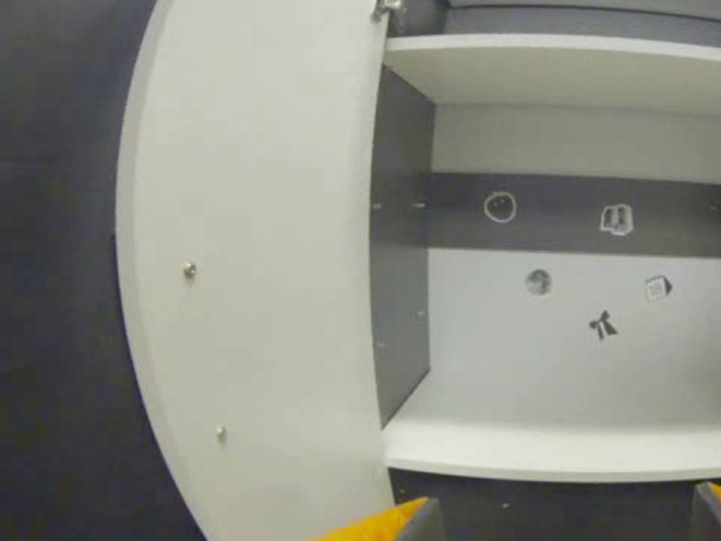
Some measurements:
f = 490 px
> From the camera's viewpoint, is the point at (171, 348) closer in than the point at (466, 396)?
Yes
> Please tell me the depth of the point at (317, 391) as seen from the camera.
It's 15.0 inches away.
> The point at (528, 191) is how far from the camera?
It's roughly 25.9 inches from the lens.
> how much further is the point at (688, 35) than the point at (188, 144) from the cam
Around 10.6 inches, I think.
